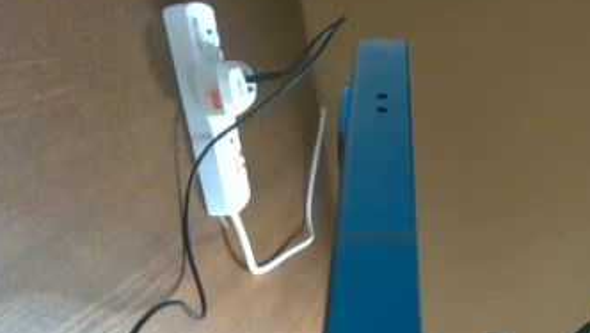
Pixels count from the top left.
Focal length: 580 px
### Which of the spot at 219,180 and the spot at 551,177 is at the greater distance from the camera? Use a full sentence.
Depth comparison of the spot at 219,180 and the spot at 551,177: the farther is the spot at 551,177.

### From where the camera stands, is the spot at 516,130 or the spot at 25,225 closer? Use a full sentence.
From the camera's viewpoint, the closer of the spot at 516,130 and the spot at 25,225 is the spot at 25,225.

### I'd like to know which is nearer the camera: the spot at 475,287 or the spot at 237,84. Use a full sentence.
Of the spot at 237,84 and the spot at 475,287, the one nearer the lens is the spot at 237,84.

